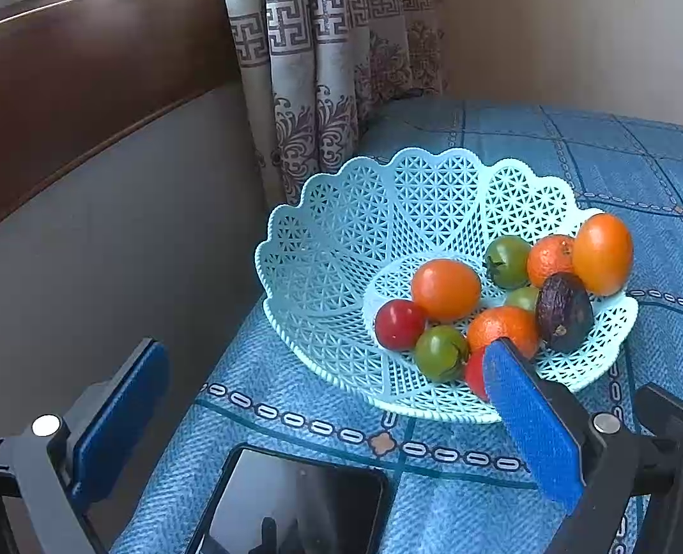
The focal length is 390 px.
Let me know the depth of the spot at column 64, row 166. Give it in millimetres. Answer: Somewhere near 206mm.
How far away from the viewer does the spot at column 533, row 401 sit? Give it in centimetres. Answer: Approximately 8.3cm.
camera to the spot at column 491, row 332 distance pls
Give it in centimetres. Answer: I'd estimate 18.4cm.
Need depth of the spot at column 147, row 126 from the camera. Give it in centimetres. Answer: Close to 26.7cm.
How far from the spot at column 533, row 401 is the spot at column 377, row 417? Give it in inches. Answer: About 4.7in.
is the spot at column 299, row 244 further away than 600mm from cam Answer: no
